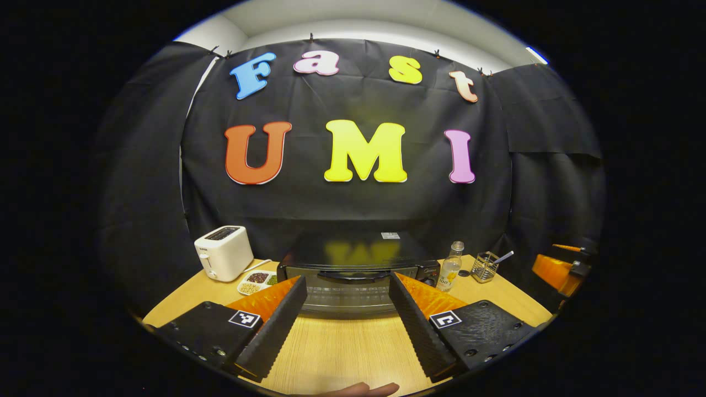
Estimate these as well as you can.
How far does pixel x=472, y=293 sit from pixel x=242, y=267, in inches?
about 29.3in
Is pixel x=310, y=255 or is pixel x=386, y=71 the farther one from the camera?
pixel x=386, y=71
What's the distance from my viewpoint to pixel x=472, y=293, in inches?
about 14.3in
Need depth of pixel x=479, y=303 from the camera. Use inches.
about 2.4in
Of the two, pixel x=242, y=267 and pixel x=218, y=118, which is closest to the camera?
pixel x=242, y=267
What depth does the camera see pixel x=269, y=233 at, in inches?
about 25.7in
